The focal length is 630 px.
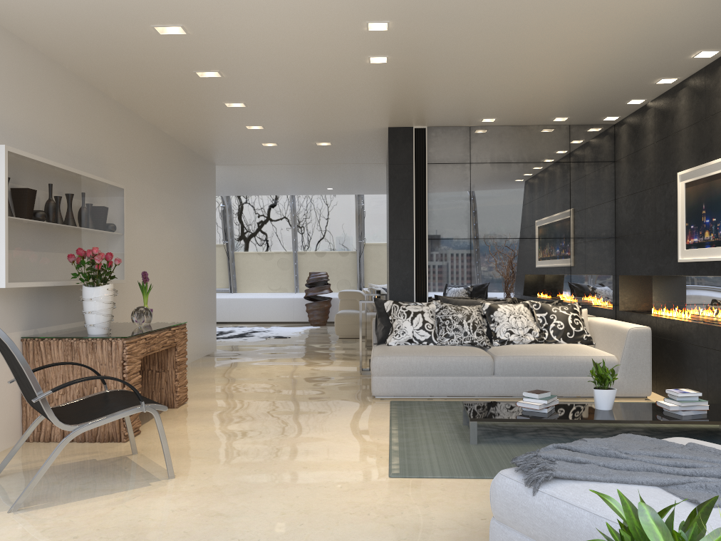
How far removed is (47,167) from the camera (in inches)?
180

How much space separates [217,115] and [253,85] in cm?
121

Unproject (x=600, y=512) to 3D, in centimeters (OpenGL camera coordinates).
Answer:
(78, -79, -206)

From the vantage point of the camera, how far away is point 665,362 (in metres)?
6.01

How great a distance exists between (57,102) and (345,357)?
17.1 feet

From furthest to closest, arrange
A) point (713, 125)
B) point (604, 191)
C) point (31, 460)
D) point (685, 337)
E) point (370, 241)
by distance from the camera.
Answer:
point (370, 241) > point (604, 191) > point (685, 337) > point (713, 125) > point (31, 460)

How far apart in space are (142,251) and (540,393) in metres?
4.45

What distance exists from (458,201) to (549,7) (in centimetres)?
339

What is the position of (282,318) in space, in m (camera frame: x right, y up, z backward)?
(-1.86, -1.14, -15.03)

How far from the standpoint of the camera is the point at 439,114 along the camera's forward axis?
680 cm

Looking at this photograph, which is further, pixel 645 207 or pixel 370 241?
pixel 370 241

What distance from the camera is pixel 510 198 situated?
7.32m

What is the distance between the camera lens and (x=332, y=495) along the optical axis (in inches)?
134

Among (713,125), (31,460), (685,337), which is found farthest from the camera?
(685,337)

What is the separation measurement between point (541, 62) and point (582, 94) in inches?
45.0

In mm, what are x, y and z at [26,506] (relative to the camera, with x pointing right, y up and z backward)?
(-1729, -1221, -3267)

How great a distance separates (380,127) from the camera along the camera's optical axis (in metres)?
7.41

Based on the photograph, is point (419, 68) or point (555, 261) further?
point (555, 261)

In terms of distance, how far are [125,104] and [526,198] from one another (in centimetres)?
447

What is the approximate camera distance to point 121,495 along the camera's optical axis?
11.3 ft

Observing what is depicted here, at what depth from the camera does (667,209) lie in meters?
5.96

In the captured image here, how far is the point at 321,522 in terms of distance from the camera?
304 cm

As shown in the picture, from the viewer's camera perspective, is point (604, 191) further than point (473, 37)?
Yes
